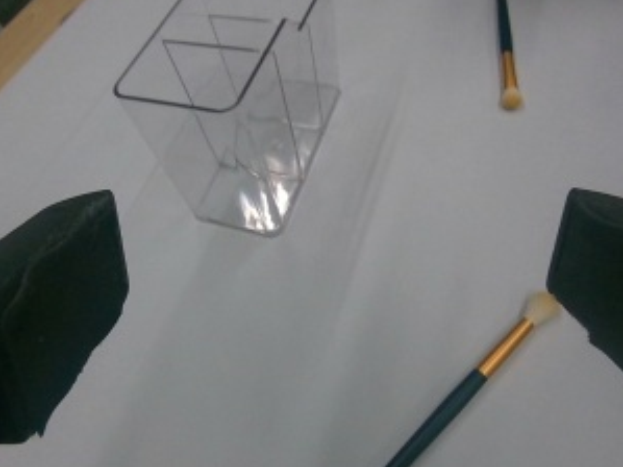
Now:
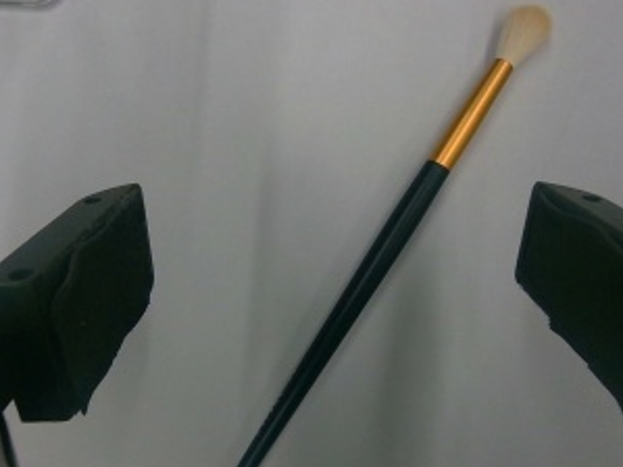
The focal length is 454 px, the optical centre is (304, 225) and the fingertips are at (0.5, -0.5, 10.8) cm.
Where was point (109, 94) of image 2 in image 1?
[290, 287]
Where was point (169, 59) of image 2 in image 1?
[329, 275]
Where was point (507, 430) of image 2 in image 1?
out of view
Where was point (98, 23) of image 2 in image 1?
[295, 249]
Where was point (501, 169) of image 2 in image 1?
[525, 387]
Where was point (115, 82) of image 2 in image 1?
[295, 281]
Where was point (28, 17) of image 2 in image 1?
[259, 240]
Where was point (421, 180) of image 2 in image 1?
[468, 380]
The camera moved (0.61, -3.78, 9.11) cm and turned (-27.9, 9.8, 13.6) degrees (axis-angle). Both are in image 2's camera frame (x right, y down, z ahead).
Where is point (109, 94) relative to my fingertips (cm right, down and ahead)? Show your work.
In image 1: (290, 287)
Lens distortion: small
With the camera's turn undone = (290, 287) rotated by (27.9, -9.8, -13.6) degrees = (196, 71)
Disparity in x = 196 - 109 = 87 px
Pixels from centre = 196 - 304 = -108 px
Depth = (focal length * move right - pixels from centre * move ahead) / disparity = (454 * 0.61 - (-108) * 9.11) / 87 = (276.94 - (-983.88)) / 87 = 1260.82 / 87 = 14.5 cm
Right of the camera = (x - centre x) * depth / focal length = (109 - 304) * 14.5 / 454 = -6.2 cm
Down from the camera = (y - centre y) * depth / focal length = (94 - 225) * 14.5 / 454 = -4.2 cm
From the fingertips = (right, down, depth) - fingertips = (-6.2, -4.2, 14.5) - (0.5, -0.5, 10.8) = (-6.7, -3.7, 3.7) cm
Between the fingers? no
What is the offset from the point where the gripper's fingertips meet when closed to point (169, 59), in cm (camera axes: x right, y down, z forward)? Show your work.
In image 1: (329, 275)
Lens distortion: small
With the camera's turn undone = (329, 275) rotated by (27.9, -9.8, -13.6) degrees = (233, 48)
Disparity in x = 233 - 169 = 64 px
Pixels from centre = 233 - 304 = -71 px
Depth = (focal length * move right - pixels from centre * move ahead) / disparity = (454 * 0.61 - (-71) * 9.11) / 64 = (276.94 - (-646.81)) / 64 = 923.75 / 64 = 14.4 cm
Right of the camera = (x - centre x) * depth / focal length = (169 - 304) * 14.4 / 454 = -4.3 cm
Down from the camera = (y - centre y) * depth / focal length = (59 - 225) * 14.4 / 454 = -5.3 cm
From the fingertips = (right, down, depth) - fingertips = (-4.3, -5.3, 14.4) - (0.5, -0.5, 10.8) = (-4.8, -4.8, 3.6) cm
Between the fingers? no
